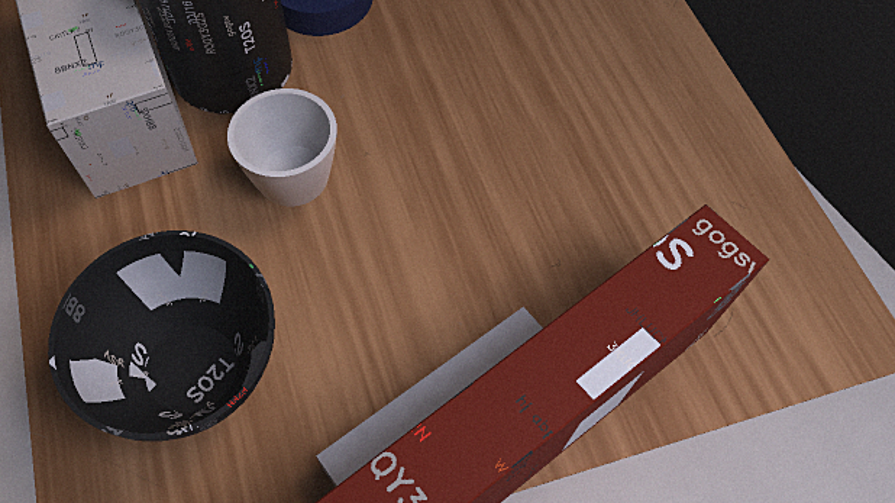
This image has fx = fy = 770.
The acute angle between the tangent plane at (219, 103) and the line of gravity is 0°.
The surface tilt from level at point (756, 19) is 90°.
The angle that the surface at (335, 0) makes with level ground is 1°.
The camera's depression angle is 61°.
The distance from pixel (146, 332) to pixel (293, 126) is 13.9 centimetres.
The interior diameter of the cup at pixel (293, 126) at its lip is 5.1 centimetres.
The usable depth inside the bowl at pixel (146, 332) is 5.0 centimetres.
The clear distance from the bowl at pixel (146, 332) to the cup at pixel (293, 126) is 4.8 centimetres.
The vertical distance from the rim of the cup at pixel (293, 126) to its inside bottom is 3.6 centimetres.
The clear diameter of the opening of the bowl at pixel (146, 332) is 9.5 centimetres.
